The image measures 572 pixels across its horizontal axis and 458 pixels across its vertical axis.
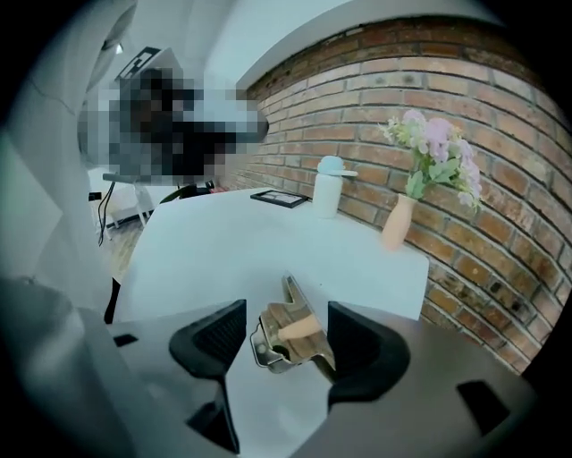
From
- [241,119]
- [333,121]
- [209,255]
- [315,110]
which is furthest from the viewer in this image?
[315,110]

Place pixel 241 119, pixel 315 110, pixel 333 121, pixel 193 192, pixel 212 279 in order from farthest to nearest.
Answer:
1. pixel 193 192
2. pixel 315 110
3. pixel 333 121
4. pixel 212 279
5. pixel 241 119

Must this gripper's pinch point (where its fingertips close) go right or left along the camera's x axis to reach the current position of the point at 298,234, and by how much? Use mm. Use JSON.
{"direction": "right", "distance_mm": 37}

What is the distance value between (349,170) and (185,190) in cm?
163.2

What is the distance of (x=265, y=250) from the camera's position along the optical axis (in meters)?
0.252

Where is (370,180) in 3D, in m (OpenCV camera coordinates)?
(0.251, -0.150, 0.345)

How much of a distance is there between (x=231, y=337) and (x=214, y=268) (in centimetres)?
16.2

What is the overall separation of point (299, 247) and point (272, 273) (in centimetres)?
8.8

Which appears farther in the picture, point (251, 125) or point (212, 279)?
point (212, 279)

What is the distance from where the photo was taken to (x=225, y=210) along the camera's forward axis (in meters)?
0.419

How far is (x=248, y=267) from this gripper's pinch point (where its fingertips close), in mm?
118

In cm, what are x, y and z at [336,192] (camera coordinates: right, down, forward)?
(14.8, -11.1, 36.9)

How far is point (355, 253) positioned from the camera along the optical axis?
0.260m

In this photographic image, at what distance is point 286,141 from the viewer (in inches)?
22.85

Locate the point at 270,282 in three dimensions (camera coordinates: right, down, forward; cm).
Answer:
(-2.2, 7.5, 18.9)

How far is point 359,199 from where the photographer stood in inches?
15.35

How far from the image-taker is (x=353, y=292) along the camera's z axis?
176 mm

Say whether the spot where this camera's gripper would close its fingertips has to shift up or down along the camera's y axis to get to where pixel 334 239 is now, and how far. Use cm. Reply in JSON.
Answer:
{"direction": "up", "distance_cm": 3.4}

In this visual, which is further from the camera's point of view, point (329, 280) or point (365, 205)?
point (365, 205)

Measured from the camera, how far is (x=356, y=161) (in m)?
0.362

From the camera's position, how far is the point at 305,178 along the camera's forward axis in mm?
554

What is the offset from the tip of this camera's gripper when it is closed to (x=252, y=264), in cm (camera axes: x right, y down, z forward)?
(-4.8, 0.3, 11.2)

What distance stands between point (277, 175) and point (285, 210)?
0.359 metres

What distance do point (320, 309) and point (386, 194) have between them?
0.352 metres

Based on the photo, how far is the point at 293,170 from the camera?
23.50 inches

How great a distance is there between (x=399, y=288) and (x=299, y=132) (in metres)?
0.624

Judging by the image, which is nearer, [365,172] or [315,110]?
[365,172]
